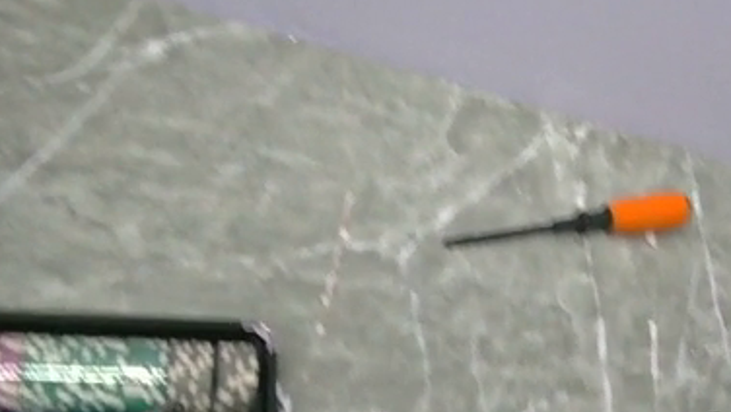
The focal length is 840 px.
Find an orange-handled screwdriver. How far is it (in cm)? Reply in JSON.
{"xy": [654, 212], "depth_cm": 60.3}
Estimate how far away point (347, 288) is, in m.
0.528
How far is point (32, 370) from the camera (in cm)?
40.6
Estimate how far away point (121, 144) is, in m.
0.520
